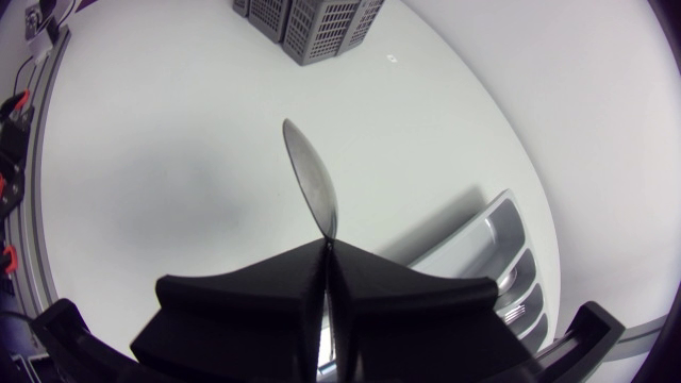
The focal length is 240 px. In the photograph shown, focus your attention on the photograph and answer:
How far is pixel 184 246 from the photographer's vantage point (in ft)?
0.65

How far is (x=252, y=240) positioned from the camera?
220 millimetres

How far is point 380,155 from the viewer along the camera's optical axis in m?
0.30

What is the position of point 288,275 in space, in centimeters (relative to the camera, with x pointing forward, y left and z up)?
(5.8, 1.1, -2.4)

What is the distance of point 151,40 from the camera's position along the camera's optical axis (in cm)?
26.7

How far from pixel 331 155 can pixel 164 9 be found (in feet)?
1.48

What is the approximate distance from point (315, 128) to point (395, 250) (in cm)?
17.1

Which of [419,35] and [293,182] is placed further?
[419,35]

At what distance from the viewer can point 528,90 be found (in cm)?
40.1

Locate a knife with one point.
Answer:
(309, 182)

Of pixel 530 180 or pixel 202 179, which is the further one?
pixel 530 180

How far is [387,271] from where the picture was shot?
61mm

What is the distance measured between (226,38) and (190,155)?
8.18 inches

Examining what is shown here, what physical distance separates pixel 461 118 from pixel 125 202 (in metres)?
0.52

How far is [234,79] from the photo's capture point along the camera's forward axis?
0.28 metres

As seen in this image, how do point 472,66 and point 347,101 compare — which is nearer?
point 347,101

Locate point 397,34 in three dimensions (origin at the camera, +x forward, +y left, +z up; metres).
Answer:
(0.444, -0.145, 0.314)

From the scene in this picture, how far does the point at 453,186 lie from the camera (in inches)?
12.70
